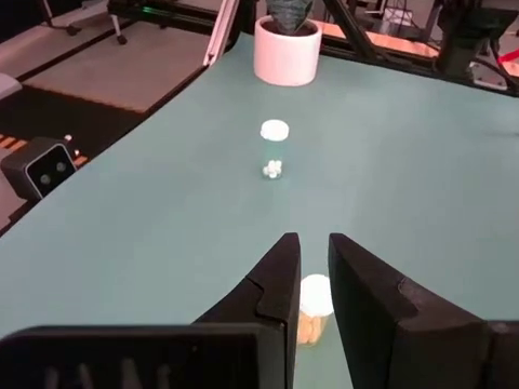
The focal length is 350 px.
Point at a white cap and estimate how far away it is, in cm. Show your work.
Location: (315, 286)
Edges: (316, 275), (316, 316)
Apparent span = 316 - 275 = 41 px
Real span ~ 2.5 cm
Distance = focal length * real span / apparent span = 350 * 2.5 / 41 = 21.3 cm
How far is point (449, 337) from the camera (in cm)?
4.6
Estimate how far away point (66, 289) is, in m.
0.271
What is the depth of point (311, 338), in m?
0.246
